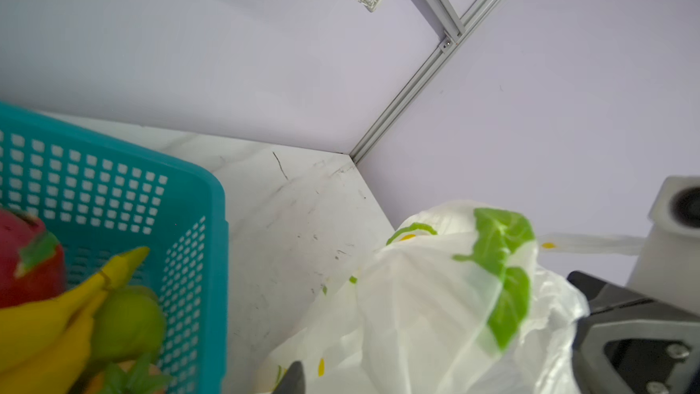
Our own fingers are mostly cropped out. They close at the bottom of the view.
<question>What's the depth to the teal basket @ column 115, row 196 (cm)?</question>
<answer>The camera is 26.7 centimeters from the teal basket @ column 115, row 196.</answer>
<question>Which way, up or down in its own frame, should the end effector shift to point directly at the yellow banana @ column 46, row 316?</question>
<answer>For pointing at the yellow banana @ column 46, row 316, the required vertical shift in the gripper's frame is down.</answer>
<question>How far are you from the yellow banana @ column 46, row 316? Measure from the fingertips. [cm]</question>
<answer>20.1 centimeters in a straight line.</answer>
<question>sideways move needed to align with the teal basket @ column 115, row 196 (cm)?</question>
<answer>Should be 24.4 centimeters left.</answer>
